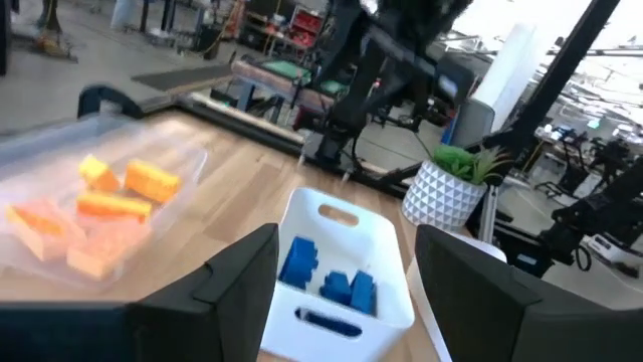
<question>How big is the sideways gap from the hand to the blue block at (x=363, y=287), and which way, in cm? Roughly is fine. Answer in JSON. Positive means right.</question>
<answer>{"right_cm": 3}</answer>
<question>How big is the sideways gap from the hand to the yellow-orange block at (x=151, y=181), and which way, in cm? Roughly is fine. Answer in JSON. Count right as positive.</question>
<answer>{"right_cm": -23}</answer>
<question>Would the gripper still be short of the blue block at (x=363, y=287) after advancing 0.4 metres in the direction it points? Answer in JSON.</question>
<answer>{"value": false}</answer>
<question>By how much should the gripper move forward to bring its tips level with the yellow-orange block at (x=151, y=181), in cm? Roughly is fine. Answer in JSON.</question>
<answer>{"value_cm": 28}</answer>
